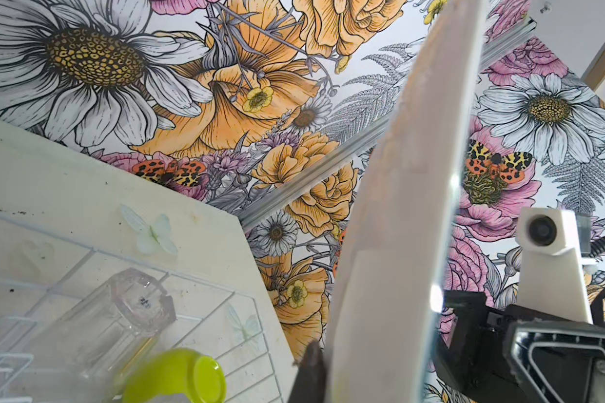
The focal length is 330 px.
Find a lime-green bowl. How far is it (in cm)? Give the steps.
Position in the image: (185, 372)
Edge pixels: (133, 372), (223, 402)
Span in pixels = √((223 − 133)² + (402 − 372)²) = 95 px
Real span ≈ 9.7 cm
Distance from the camera = focal length × real span ÷ span in pixels = 330 × 9.7 ÷ 95 = 33.7 cm
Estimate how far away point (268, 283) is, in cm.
89.8
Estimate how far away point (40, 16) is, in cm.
36.1
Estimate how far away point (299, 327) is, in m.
0.84
